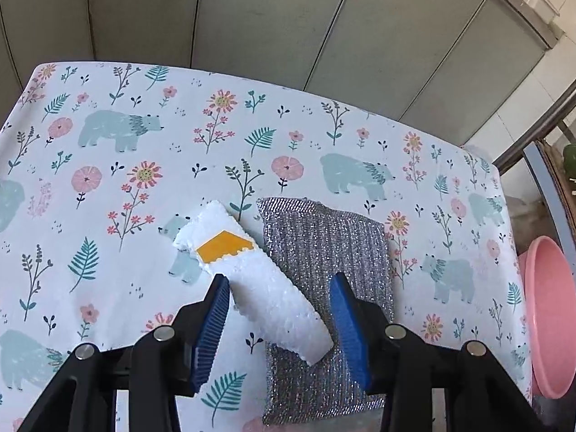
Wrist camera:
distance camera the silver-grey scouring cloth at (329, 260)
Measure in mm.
Depth: 159 mm.
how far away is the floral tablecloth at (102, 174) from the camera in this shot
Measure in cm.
About 15.1 cm.
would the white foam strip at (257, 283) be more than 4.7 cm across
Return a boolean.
False
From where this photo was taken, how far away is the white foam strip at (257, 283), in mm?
It's roughly 126 mm from the lens.
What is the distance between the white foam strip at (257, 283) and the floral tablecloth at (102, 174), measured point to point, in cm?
approx 12.0 cm
